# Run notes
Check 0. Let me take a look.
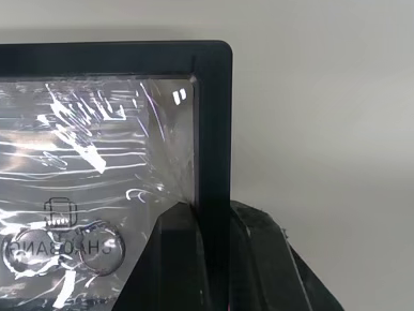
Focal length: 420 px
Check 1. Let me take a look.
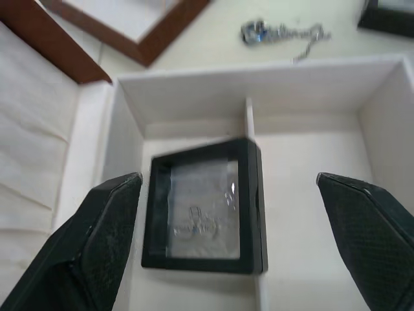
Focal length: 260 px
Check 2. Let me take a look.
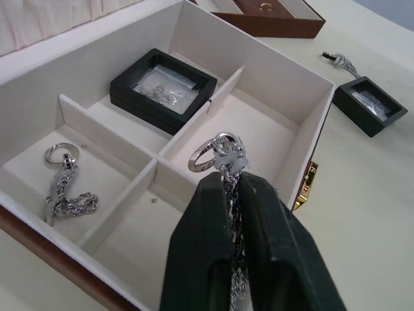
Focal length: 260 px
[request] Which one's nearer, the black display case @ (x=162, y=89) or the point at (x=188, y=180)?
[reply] the point at (x=188, y=180)
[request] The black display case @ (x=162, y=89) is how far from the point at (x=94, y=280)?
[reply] 162 mm
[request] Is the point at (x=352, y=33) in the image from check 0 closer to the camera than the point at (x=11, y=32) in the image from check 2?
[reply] yes
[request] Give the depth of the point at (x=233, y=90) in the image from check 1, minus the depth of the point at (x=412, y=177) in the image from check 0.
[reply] 46 mm
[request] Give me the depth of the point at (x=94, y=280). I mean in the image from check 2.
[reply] 92 mm
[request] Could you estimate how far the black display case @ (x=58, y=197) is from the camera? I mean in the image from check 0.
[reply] 93 mm
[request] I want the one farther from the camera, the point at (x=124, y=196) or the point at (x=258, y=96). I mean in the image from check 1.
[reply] the point at (x=258, y=96)
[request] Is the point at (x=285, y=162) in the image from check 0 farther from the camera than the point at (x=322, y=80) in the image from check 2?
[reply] no
